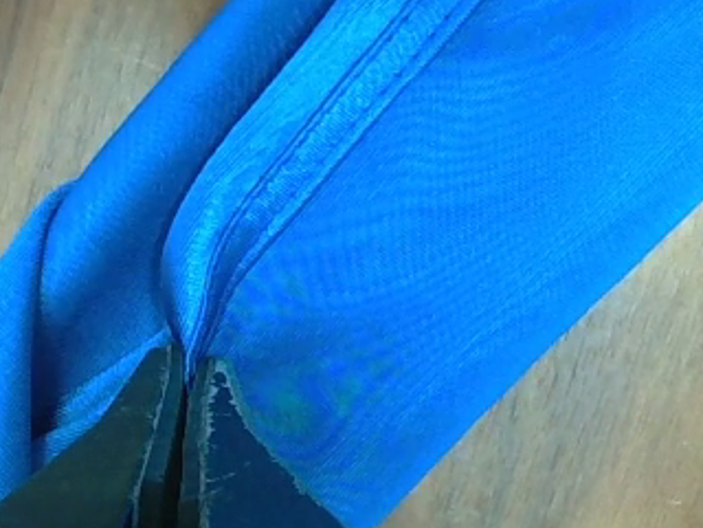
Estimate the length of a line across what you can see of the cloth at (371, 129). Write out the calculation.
Real span ≈ 8.2 cm
Edges: (227, 4), (581, 311)
Span in the image = √((581 - 227)² + (311 - 4)²) = 469 px
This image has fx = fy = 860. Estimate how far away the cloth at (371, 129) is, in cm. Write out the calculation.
Distance from the camera = focal length × real span / span in the image = 860 × 8.2 / 469 = 15.0 cm
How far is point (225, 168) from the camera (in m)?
0.14
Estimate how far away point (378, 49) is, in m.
0.14
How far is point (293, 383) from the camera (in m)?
0.15
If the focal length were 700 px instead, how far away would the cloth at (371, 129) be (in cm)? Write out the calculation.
Distance from the camera = focal length × real span / span in the image = 700 × 8.2 / 469 = 12.2 cm
